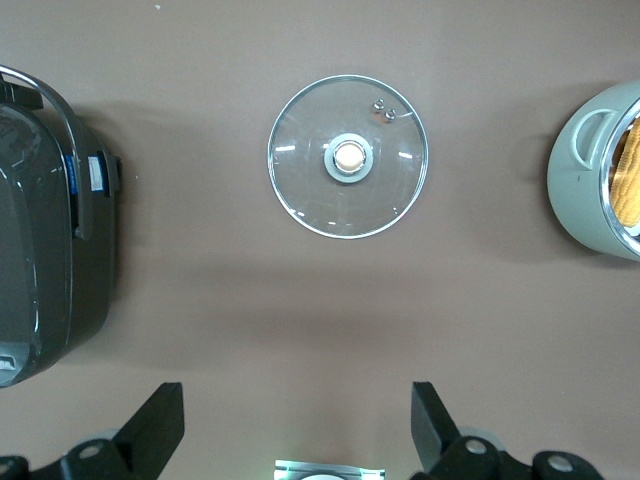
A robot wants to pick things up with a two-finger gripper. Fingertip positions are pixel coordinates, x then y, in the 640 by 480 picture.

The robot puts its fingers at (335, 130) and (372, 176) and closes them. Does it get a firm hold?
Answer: Yes

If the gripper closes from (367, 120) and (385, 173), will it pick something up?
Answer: No

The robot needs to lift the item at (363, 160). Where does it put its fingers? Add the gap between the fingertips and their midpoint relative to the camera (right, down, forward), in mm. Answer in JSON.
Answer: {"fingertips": [[334, 131], [361, 185]], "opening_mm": 90, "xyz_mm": [38, -127, 577]}

